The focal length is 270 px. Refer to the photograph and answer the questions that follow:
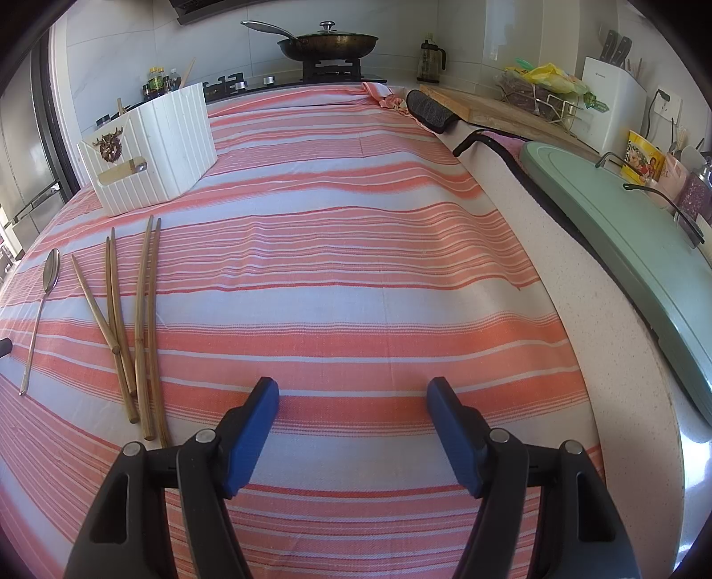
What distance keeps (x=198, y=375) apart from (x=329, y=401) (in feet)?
0.230

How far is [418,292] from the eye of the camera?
6.01 inches

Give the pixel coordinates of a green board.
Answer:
(631,232)

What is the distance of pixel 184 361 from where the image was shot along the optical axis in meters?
0.128

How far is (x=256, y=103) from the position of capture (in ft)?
1.576

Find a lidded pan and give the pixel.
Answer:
[329, 42]

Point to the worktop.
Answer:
[631, 338]

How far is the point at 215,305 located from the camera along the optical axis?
151mm

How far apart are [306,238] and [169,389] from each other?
0.131 m

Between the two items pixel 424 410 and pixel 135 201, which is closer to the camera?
pixel 424 410

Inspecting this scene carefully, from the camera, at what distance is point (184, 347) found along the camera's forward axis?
5.25 inches

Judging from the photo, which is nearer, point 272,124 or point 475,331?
point 475,331

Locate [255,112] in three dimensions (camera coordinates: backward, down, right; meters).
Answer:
(-0.485, -0.450, -0.222)

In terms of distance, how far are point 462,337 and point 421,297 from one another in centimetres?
3.3

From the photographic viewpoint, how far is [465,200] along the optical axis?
0.215 m

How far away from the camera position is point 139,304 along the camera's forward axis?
0.490ft

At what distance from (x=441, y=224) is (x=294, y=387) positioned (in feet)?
0.493

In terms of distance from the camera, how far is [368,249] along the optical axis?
17.6 centimetres

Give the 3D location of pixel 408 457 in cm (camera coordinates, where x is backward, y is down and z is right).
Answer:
(-9.9, 6.1, 2.3)

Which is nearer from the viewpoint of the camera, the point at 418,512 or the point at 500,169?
the point at 418,512
